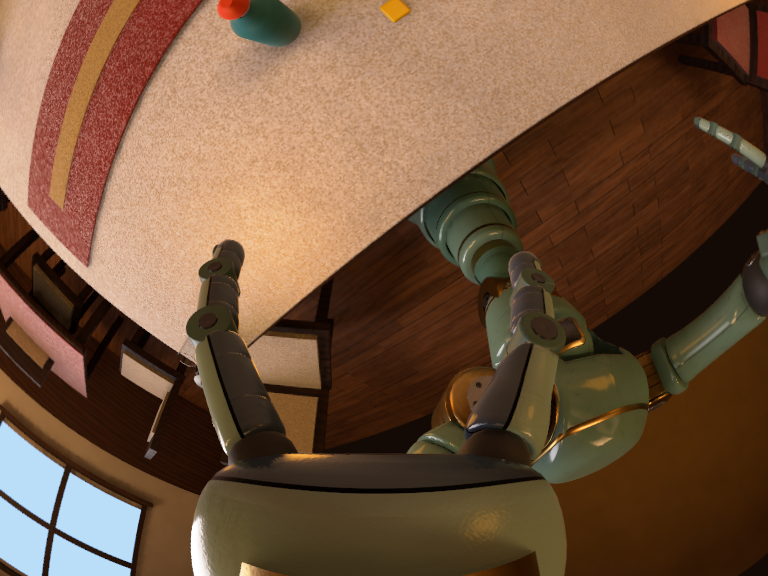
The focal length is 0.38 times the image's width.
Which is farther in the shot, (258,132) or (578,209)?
(578,209)

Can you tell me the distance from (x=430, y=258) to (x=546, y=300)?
1503 mm

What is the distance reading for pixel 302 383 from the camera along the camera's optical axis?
4.560 ft

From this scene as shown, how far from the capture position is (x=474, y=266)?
2.093 feet

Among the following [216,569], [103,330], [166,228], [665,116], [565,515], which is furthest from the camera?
[565,515]

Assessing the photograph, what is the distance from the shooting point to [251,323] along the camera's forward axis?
0.73 meters

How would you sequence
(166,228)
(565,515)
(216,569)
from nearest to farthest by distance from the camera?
(216,569) → (166,228) → (565,515)

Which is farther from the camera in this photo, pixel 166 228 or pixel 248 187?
pixel 166 228

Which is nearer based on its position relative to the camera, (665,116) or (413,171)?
(413,171)

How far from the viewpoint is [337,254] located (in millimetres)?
605

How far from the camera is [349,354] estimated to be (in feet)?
6.73

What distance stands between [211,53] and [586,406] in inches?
29.66

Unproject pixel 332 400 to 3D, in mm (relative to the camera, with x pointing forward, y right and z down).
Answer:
(2484, -466, 1018)

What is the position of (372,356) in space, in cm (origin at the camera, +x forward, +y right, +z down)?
(207.2, -8.3, 49.5)

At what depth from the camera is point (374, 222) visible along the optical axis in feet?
1.84

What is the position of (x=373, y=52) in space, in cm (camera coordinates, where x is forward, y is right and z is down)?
(35.9, -1.7, -37.4)

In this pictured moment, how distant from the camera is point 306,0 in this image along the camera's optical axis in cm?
29.0

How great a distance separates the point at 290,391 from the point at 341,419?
1585 millimetres

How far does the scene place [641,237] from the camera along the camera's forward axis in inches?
57.29

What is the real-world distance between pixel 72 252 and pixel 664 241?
3233mm

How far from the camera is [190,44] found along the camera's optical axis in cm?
30.3

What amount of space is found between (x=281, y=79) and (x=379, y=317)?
154.3 cm

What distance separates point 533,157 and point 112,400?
12.867 ft
